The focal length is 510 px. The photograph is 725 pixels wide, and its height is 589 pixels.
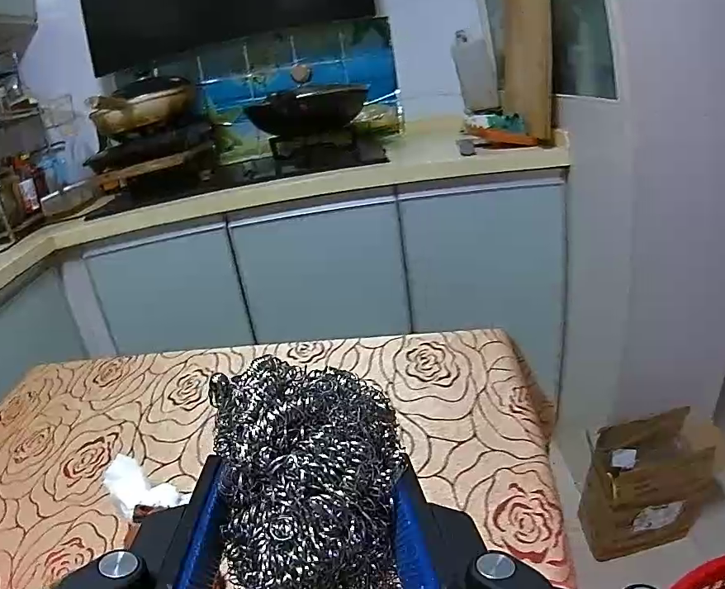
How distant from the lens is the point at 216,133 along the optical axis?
1.499 metres

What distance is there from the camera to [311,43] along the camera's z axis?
1.407 meters

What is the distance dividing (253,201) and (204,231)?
4.99 inches

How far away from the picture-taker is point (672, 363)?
921 mm

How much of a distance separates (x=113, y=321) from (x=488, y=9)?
53.88 inches

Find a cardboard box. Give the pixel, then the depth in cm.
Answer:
(651, 481), 85.6 cm

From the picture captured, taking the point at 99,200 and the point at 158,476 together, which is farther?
the point at 99,200

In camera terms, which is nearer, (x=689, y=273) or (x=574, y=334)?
(x=689, y=273)

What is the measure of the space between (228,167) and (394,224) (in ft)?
1.669

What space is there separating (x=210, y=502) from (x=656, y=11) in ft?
3.063

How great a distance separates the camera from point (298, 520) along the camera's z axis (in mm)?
98

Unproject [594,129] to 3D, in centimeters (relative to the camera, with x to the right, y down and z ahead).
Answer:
(44.6, -32.1, 86.7)

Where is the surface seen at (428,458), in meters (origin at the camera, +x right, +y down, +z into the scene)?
(0.055, 0.129, 0.391)

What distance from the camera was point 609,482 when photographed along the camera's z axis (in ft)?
2.894

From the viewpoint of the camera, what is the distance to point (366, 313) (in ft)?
3.751

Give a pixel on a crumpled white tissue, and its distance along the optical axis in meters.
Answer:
(130, 481), 0.353 meters

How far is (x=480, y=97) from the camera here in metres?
1.409

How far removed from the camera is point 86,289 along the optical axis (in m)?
1.092

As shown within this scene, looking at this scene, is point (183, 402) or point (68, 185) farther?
point (68, 185)
